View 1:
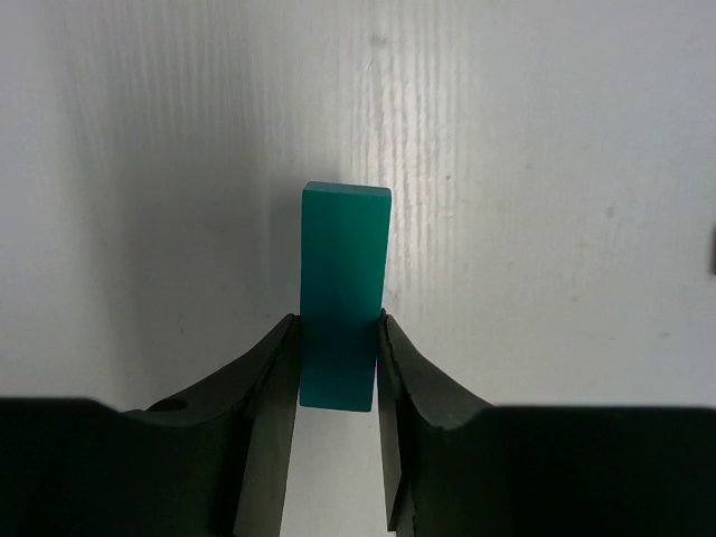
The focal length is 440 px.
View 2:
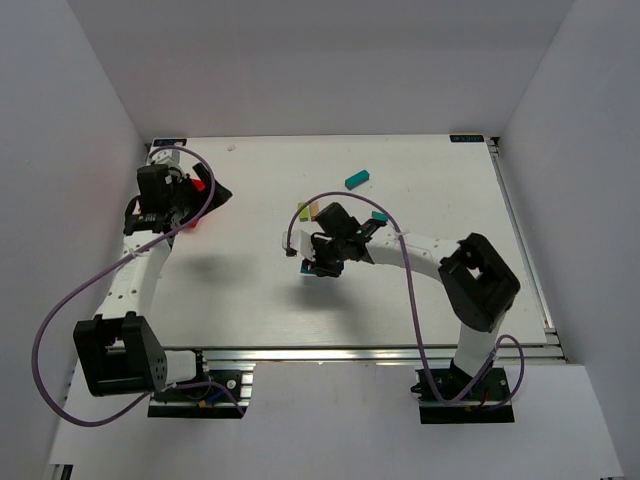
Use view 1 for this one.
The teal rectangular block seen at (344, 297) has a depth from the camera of 0.134 m.
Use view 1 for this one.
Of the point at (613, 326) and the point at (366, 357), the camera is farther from the point at (613, 326).
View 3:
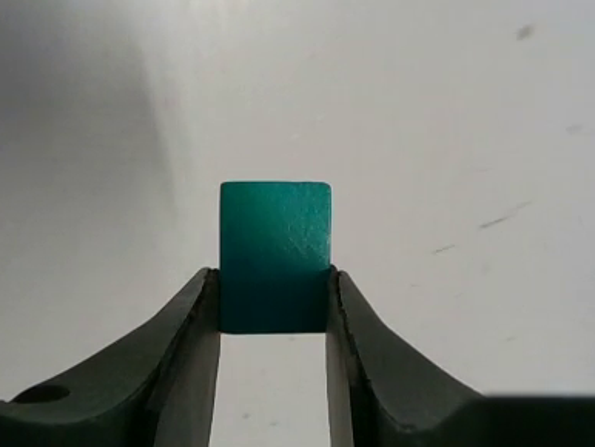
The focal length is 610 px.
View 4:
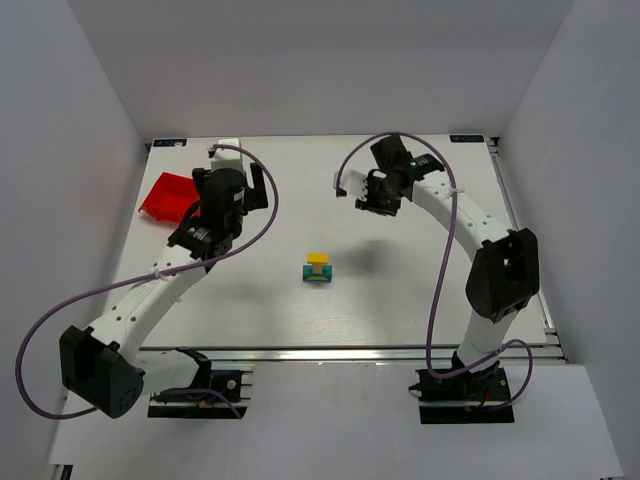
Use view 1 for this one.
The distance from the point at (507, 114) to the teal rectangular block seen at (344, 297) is 0.102 m.
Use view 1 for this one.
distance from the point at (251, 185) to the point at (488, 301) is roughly 0.112 m
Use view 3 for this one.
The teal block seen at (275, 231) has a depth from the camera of 0.144 m.
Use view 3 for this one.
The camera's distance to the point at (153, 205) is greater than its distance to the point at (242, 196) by 0.137 m.
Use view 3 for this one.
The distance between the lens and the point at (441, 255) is 0.358 m.
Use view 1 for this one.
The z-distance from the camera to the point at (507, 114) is 0.173 m.
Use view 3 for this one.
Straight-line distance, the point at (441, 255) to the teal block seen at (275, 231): 0.234 m.
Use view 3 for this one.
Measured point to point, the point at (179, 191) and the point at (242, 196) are 0.144 m apart.
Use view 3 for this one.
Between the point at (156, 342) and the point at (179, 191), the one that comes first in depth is the point at (156, 342).
